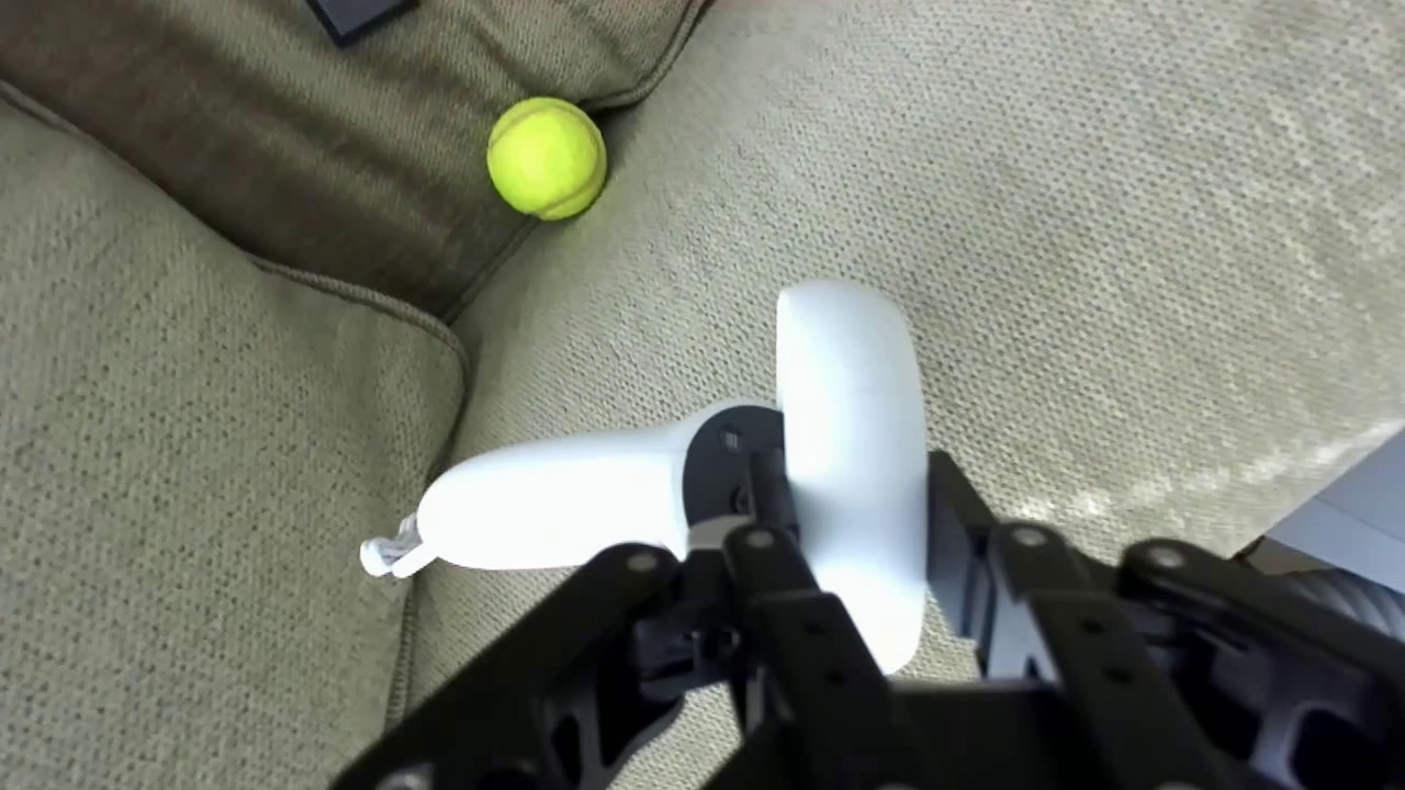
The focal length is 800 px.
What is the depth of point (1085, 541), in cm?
28.7
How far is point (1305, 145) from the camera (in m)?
0.243
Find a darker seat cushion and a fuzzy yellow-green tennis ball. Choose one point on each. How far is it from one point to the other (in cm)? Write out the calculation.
Darker seat cushion: at (351, 159), depth: about 41.8 cm
Fuzzy yellow-green tennis ball: at (547, 159), depth: about 41.0 cm
Difference across the image: about 10.3 cm
Depth difference = 41.8 - 41.0 = 0.8 cm
Straight-line distance = sqrt(difference across the image^2 + depth difference^2) = sqrt(10.3^2 + 0.8^2) = 10.3 cm
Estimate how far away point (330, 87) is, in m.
0.401
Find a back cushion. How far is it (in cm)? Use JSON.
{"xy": [210, 440], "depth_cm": 28.8}
